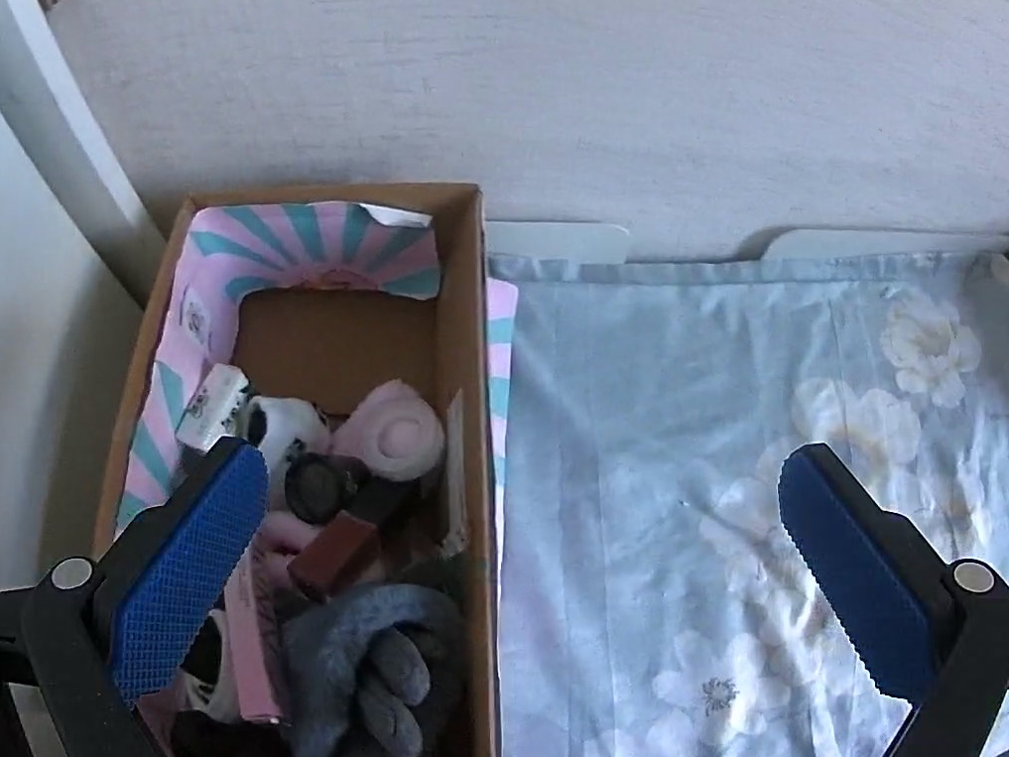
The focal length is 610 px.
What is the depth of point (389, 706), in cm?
19.7
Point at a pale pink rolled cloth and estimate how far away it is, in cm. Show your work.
Pixel: (392, 430)
Endpoints: (368, 470), (426, 403)
Size in the image = sqrt((426 - 368)^2 + (470 - 403)^2) = 89 px
Real size ≈ 4.8 cm
Distance from the camera = focal length * real size / size in the image = 610 * 4.8 / 89 = 32.9 cm
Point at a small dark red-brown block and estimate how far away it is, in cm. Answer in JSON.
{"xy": [337, 554], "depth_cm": 25.1}
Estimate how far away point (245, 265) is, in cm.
36.2
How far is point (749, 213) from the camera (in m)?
0.373
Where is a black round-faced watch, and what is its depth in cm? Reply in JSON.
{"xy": [317, 489], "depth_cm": 28.3}
